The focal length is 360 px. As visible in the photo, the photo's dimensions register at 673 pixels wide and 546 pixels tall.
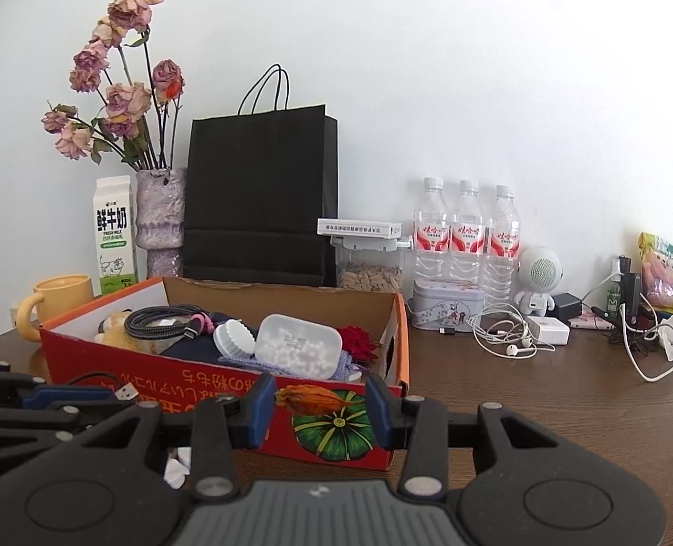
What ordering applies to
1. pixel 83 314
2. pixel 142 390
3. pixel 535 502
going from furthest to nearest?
1. pixel 83 314
2. pixel 142 390
3. pixel 535 502

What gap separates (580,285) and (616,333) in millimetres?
126

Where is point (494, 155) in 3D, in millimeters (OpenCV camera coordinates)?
(281, -211, 563)

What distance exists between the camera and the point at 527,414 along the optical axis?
0.915 feet

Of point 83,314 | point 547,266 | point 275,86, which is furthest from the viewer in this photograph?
point 275,86

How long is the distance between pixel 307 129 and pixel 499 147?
33.6 centimetres

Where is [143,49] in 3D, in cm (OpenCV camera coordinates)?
(-45.0, -54.9, 63.4)

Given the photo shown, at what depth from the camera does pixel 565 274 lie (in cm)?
57.2

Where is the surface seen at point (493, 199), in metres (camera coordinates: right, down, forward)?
(0.270, -0.129, 0.561)

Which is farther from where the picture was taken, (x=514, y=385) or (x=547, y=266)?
(x=547, y=266)

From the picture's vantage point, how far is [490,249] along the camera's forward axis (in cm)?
54.9

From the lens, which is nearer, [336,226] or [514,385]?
[514,385]

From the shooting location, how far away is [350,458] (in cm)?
21.3

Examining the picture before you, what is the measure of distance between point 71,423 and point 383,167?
0.591m

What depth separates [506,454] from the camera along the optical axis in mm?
61

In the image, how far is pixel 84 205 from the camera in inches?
29.16

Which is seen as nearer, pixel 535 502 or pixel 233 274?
pixel 535 502

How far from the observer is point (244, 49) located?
0.603 metres

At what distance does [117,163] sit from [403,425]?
86.8 centimetres

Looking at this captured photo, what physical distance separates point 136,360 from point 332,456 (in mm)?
155

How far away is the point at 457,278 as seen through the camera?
56.2cm

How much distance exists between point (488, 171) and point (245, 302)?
460mm

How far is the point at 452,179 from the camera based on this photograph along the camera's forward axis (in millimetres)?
584
